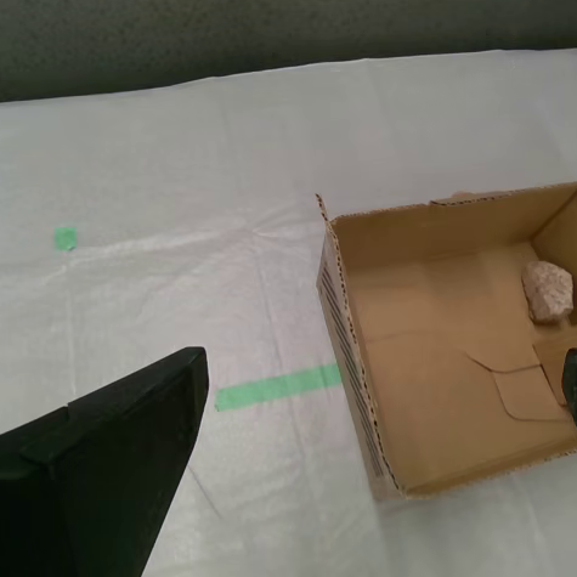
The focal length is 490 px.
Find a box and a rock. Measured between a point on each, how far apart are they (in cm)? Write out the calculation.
Box: at (456, 407), depth ≈ 41.9 cm
Rock: at (547, 284), depth ≈ 44.4 cm
Difference in the image plane ≈ 14.0 cm
Depth difference = 44.4 − 41.9 = 2.5 cm
Total distance = √(difference in the image plane² + depth difference²) = √(14.0² + 2.5²) = 14.2 cm
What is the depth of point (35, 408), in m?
0.386
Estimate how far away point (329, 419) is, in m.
0.408
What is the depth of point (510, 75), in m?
0.603
